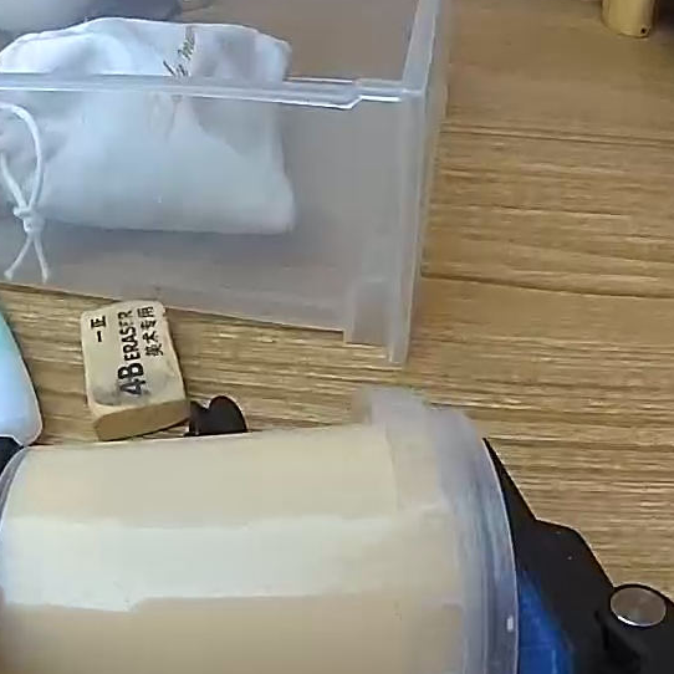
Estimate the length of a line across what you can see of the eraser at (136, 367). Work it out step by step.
Real size ≈ 2.4 cm
Endpoints: (84, 379), (177, 359)
Size in pixels = sqrt((177 - 84)^2 + (379 - 359)^2) = 95 px
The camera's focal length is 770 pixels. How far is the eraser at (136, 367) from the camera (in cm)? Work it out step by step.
Depth = focal length * real size / size in pixels = 770 * 2.4 / 95 = 19.5 cm
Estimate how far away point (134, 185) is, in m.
0.19
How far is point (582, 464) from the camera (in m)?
0.16
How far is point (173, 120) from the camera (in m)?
0.17
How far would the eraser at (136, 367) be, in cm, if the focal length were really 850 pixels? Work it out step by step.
Depth = focal length * real size / size in pixels = 850 * 2.4 / 95 = 21.5 cm
